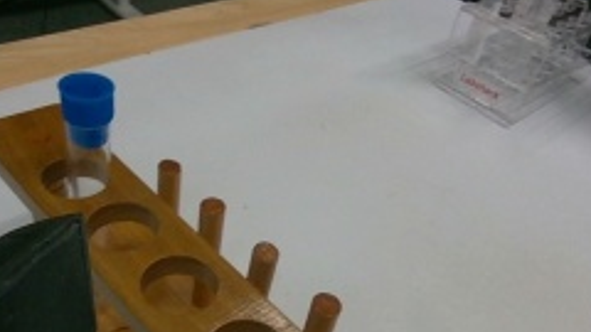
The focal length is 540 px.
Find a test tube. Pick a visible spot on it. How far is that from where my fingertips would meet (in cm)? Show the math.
Where the fingertips would meet: pixel (343, 252), depth ≈ 11.4 cm
Test tube: pixel (84, 87), depth ≈ 16.1 cm
Ahead = object depth - fingertip depth = 16.1 - 11.4 = 4.7 cm
Right of the fingertips ≈ -7.4 cm
Down from the fingertips ≈ -4.7 cm
Straight-line distance = √(ahead² + right² + down²) = √(4.7² + (-7.4)² + (-4.7)²) = 9.9 cm
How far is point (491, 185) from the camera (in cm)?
37.5
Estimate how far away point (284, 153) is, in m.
0.361
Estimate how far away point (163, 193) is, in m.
0.222
